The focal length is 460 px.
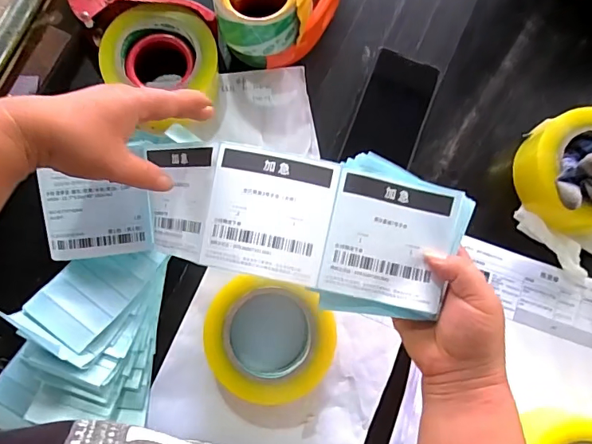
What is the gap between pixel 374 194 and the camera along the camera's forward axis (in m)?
0.38

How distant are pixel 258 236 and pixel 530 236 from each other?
31.5 centimetres

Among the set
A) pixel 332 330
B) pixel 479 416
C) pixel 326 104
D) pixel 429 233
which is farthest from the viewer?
pixel 326 104

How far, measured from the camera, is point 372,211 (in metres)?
0.38

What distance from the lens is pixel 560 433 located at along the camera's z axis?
0.44m

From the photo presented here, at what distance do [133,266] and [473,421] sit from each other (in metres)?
0.32

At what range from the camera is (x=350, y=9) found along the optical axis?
53.9 cm

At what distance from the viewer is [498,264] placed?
0.50m

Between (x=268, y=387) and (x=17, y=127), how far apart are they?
29.1cm

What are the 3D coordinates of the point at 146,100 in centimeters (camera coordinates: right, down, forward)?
(-11.3, -9.2, 33.6)

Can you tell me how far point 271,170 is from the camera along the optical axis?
36.7 centimetres

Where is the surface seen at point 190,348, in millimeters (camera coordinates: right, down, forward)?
(-105, 125, 447)

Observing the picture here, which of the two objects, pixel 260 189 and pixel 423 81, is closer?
pixel 260 189

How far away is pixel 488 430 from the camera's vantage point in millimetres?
344

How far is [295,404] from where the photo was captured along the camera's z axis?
0.43 meters

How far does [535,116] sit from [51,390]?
582 mm

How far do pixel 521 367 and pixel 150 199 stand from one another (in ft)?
1.35

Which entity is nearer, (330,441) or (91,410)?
(91,410)

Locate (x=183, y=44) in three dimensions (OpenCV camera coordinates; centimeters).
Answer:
(-11.7, -18.4, 46.7)

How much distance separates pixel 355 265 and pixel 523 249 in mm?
246

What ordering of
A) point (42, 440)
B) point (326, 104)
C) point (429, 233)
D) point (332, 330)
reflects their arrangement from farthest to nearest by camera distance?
1. point (326, 104)
2. point (332, 330)
3. point (429, 233)
4. point (42, 440)

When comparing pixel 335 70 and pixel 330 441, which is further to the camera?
pixel 335 70

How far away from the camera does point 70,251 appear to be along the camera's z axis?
41.6cm
